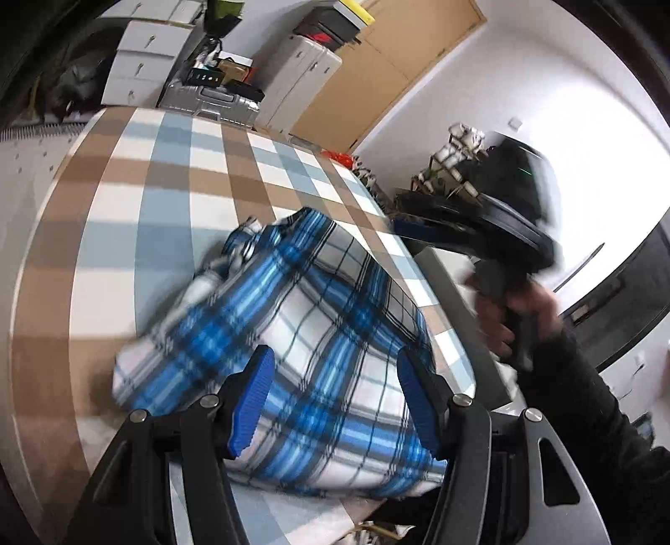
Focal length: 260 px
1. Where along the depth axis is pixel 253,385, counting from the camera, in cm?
9.0 centimeters
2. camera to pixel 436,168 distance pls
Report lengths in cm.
152.1 centimeters
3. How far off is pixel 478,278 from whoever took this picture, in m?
0.204 meters
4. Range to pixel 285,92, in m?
1.079 meters
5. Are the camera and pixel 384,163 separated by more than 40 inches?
Yes
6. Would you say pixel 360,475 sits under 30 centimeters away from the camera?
Yes
